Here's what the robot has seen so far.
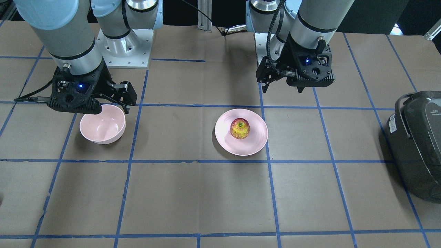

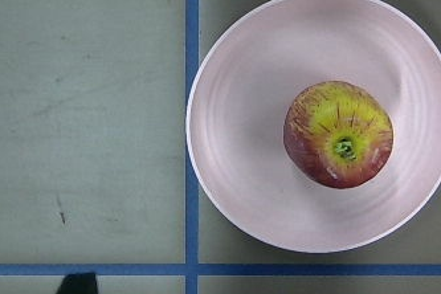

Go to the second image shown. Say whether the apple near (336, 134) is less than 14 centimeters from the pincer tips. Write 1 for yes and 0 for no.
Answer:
0
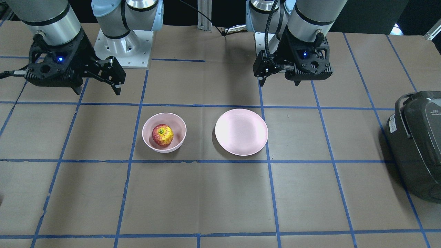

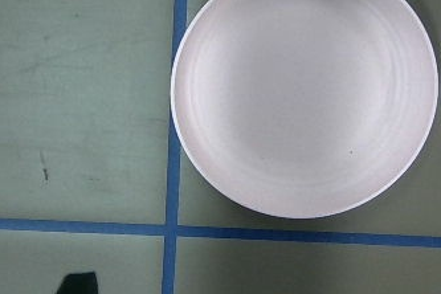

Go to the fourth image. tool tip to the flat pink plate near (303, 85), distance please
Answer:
roughly 32.0 centimeters
